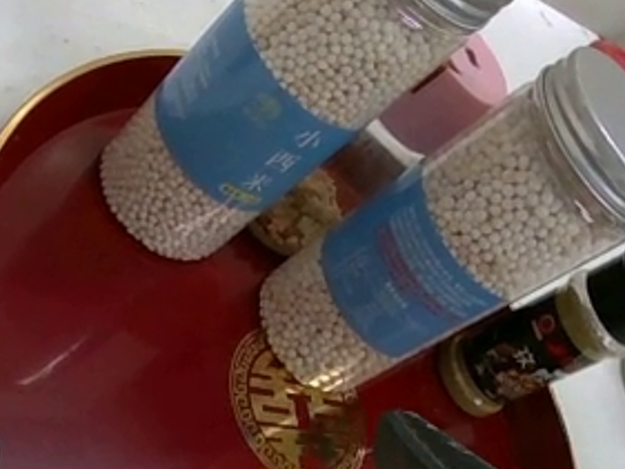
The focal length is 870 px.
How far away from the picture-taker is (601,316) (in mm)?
365

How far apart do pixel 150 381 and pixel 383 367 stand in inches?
3.65

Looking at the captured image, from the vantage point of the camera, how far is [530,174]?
0.269 meters

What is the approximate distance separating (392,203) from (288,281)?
0.191 feet

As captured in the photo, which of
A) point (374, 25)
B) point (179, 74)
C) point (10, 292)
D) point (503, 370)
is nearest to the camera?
point (374, 25)

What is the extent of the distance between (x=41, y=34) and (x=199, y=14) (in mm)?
104

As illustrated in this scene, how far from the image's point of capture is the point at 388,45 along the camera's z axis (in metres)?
0.256

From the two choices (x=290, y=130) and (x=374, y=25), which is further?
(x=290, y=130)

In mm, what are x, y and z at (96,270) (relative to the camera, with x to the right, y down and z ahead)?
(-77, 12, 302)

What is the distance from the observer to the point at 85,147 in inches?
12.91

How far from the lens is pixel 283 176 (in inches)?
11.62

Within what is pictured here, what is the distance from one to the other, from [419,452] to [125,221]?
216 millimetres

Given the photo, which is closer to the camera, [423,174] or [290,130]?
[290,130]

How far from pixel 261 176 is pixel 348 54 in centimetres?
5.4

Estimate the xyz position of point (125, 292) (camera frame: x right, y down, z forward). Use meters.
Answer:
(-0.067, 0.021, 0.307)

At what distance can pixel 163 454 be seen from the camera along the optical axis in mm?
282

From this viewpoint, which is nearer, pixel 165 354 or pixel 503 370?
pixel 165 354

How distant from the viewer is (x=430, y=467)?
113mm

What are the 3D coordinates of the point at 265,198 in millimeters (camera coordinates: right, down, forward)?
(-17, -12, 306)

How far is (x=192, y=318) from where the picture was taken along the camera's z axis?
0.323 metres

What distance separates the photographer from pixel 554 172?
0.264 metres

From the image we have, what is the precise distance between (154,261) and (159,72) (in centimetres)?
8.0

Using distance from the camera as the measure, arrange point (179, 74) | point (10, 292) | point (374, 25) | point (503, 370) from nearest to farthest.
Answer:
point (374, 25) → point (10, 292) → point (179, 74) → point (503, 370)
